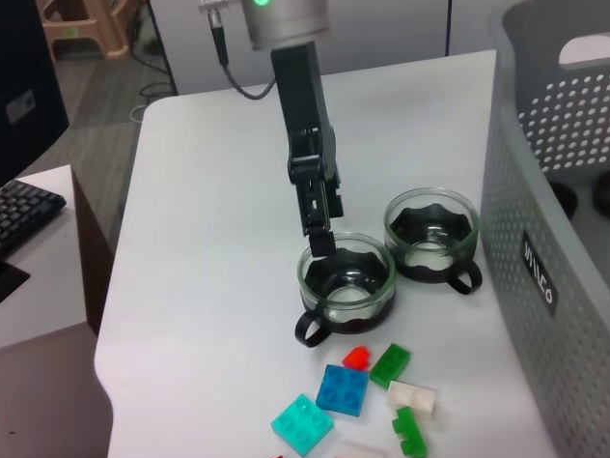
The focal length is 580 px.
measured depth of pixel (417, 29) ... 0.788 meters
distance between pixel (119, 27) and pixel (310, 132) ... 2.138 meters
nearer of pixel (487, 276) and pixel (310, 132) ... pixel (310, 132)
